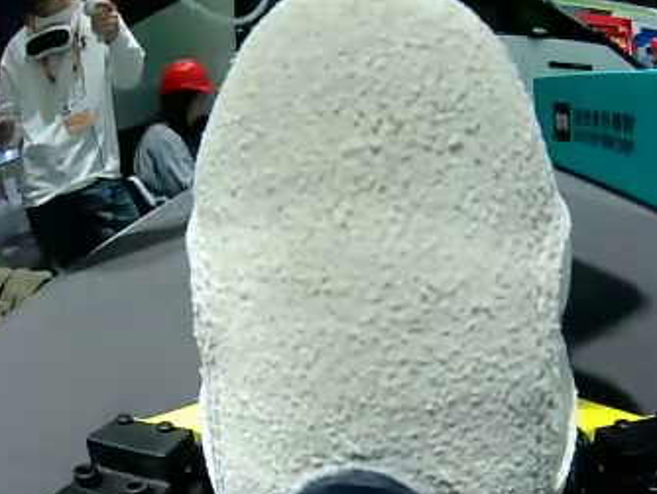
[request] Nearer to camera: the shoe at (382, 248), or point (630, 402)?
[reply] The shoe at (382, 248).
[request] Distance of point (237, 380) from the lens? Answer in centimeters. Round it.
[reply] 6 centimeters.
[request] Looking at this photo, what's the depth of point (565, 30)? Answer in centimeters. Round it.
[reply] 217 centimeters.
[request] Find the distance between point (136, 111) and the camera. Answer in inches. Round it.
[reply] 94 inches.
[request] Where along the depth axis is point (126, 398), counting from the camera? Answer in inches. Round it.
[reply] 7 inches.
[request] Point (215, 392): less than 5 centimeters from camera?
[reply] No.
